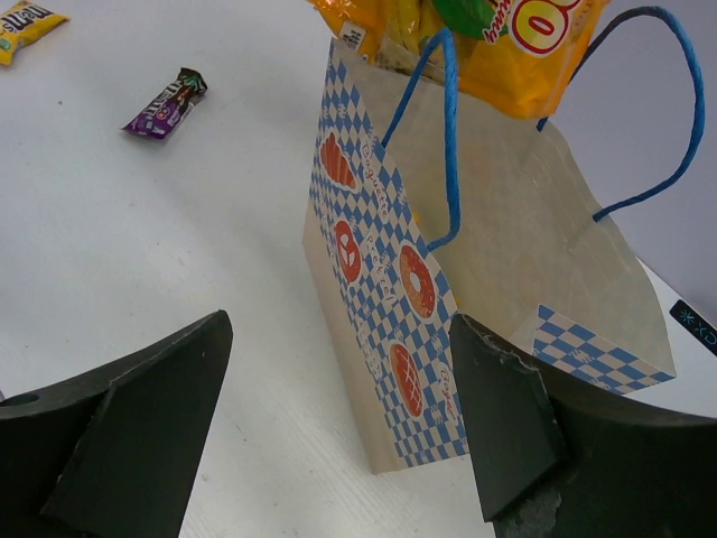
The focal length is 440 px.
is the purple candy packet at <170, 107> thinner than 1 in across No
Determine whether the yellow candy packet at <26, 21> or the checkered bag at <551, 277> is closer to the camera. The checkered bag is closer.
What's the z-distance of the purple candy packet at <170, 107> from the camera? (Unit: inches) I'd estimate 22.9 in.
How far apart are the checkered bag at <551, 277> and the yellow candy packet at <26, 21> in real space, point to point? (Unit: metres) I get 0.767 m.
